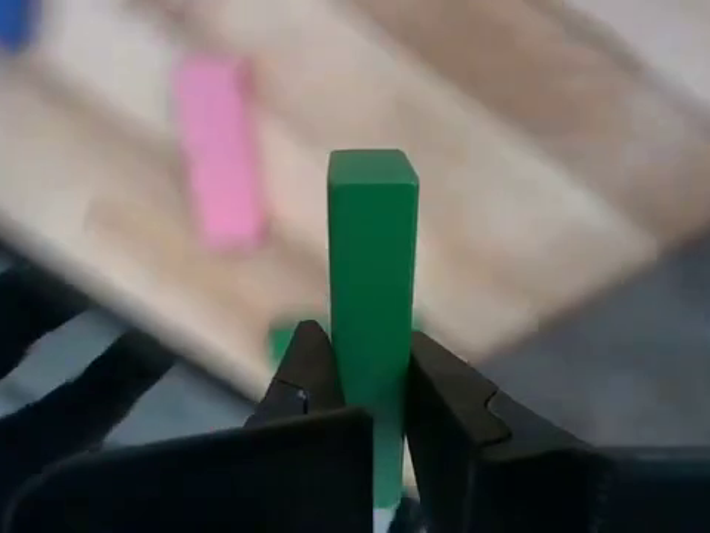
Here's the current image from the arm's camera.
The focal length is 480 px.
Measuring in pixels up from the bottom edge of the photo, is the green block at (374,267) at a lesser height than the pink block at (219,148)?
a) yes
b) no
a
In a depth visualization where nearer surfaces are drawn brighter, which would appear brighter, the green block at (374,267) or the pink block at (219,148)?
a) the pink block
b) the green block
b
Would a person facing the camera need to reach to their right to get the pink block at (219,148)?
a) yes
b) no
a
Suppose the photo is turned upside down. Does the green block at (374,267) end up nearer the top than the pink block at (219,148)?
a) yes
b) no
a
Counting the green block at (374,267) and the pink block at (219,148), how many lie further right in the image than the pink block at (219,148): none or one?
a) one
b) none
a
